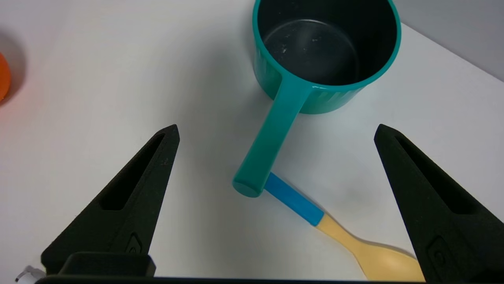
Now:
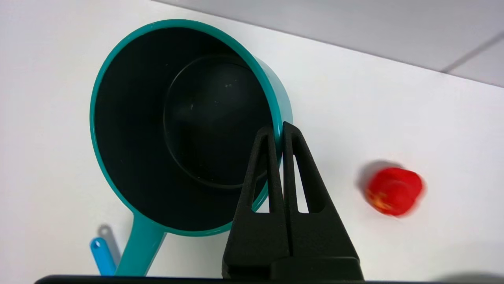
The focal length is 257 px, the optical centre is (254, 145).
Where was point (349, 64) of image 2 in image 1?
out of view
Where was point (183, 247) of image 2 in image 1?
[324, 274]
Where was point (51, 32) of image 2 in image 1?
out of view
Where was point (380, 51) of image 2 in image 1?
out of view
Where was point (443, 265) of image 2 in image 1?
out of view
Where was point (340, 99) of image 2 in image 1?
out of view
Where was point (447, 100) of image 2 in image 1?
out of view
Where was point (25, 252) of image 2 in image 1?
hidden
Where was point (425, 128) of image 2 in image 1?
out of view
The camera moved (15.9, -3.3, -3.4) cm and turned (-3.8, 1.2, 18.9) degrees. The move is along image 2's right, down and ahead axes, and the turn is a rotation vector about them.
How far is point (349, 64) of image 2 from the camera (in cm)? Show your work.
In image 1: out of view, so can't triangulate
Depth ≈ 31.0 cm
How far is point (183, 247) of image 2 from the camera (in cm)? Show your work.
In image 1: (324, 274)
Lens distortion: small
Corrected for the turn = (324, 274) rotated by (3.8, -1.2, -18.9) degrees = (350, 225)
Disparity in x = 350 − 183 = 167 px
Pixels from centre = 350 − 254 = 96 px
Depth = (focal length × move right − pixels from centre × move ahead) ÷ disparity = (257 × 15.9 − 96 × (-3.4)) ÷ 167 = (4086.3 − (-326.4)) ÷ 167 = 4412.7 ÷ 167 = 26.4 cm
